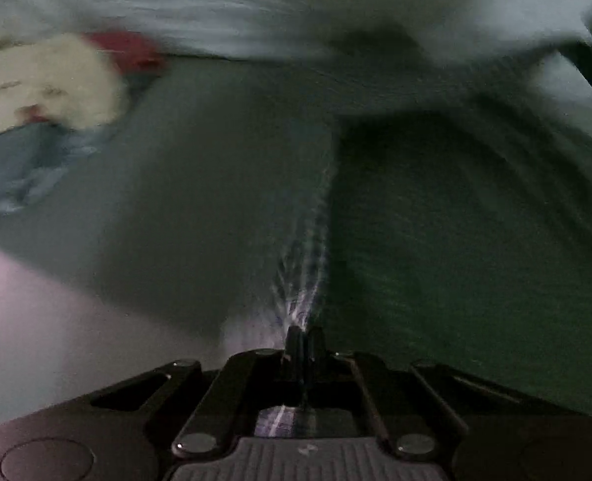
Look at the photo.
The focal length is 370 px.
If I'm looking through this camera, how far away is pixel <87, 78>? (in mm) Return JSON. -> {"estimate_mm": 462}
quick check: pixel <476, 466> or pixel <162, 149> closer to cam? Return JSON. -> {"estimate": "pixel <476, 466>"}
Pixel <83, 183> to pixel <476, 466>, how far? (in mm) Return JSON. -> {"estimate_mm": 551}
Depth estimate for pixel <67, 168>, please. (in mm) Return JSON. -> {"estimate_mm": 477}
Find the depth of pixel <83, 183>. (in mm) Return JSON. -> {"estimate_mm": 468}
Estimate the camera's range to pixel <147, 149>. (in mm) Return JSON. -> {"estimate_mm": 502}
